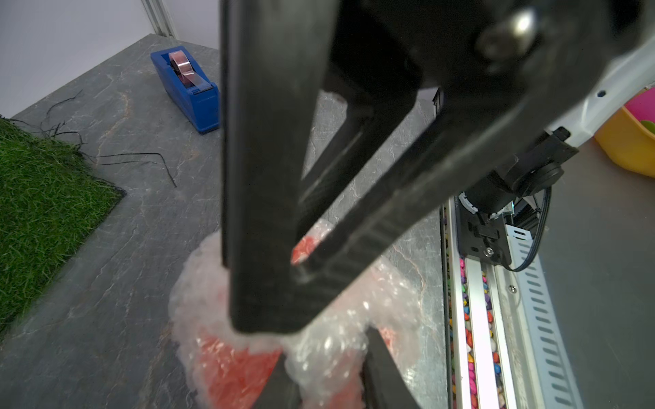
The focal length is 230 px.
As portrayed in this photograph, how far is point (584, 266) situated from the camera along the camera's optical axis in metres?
0.34

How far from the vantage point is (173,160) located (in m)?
0.37

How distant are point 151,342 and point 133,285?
6.8 centimetres

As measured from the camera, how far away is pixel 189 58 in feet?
1.34

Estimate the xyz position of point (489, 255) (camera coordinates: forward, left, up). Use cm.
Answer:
(32.1, -22.6, -7.1)

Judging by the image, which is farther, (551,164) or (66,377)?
(551,164)

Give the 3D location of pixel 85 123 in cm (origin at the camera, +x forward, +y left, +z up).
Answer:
(39.3, 41.7, 12.6)

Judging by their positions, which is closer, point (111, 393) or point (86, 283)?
point (111, 393)

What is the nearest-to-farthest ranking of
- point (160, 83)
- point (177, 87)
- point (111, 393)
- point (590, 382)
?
point (111, 393) < point (590, 382) < point (177, 87) < point (160, 83)

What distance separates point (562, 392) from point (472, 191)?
0.758ft

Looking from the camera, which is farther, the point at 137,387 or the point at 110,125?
the point at 110,125

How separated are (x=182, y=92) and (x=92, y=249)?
242mm

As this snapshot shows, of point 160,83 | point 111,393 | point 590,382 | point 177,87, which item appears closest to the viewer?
point 111,393

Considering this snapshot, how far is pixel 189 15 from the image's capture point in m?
0.57

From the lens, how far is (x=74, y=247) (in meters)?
0.27

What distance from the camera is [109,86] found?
454 millimetres

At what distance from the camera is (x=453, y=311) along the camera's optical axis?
28.7 cm

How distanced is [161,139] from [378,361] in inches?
18.06

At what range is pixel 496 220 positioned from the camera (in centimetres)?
35.4

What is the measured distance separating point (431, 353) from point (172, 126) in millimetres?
508

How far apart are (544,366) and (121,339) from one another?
462mm

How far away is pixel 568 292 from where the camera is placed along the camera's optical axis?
1.022 feet

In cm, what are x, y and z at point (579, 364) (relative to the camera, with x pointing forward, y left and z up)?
(26.6, -29.3, -17.8)
